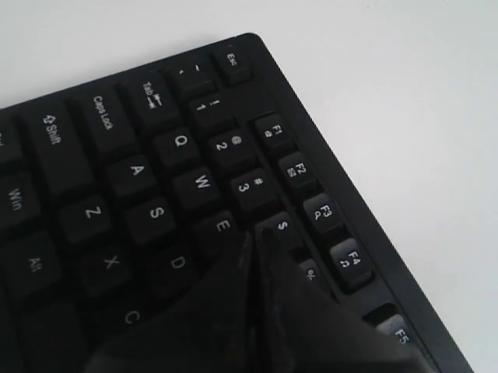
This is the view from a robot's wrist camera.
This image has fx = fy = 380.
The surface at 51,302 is 1.6 centimeters above the table.
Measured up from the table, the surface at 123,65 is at 0.0 centimeters.
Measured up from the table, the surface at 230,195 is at 1.9 centimeters.
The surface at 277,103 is 1.7 centimeters above the table.
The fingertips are 3.0 centimeters off the table.
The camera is 15.2 centimeters above the table.
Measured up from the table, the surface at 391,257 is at 2.1 centimeters.
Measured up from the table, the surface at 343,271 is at 2.2 centimeters.
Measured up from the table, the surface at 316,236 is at 2.1 centimeters.
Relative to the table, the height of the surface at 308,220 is 2.1 centimeters.
